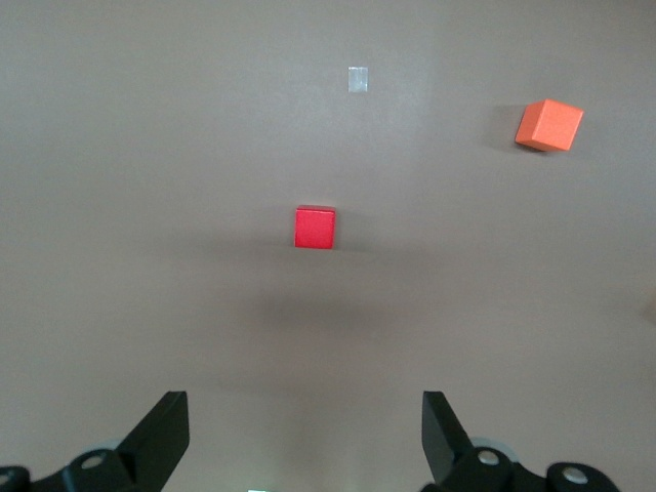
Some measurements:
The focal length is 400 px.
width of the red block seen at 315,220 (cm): 5
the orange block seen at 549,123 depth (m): 0.47
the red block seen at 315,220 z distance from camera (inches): 19
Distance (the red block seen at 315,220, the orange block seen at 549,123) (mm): 304
